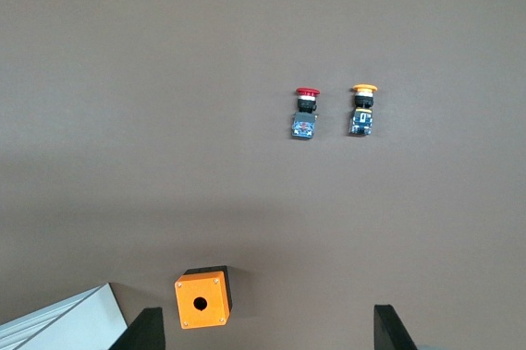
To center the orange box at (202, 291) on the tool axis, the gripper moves 4.9 in left and 6.1 in down.
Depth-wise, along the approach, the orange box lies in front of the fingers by 14.9 in.
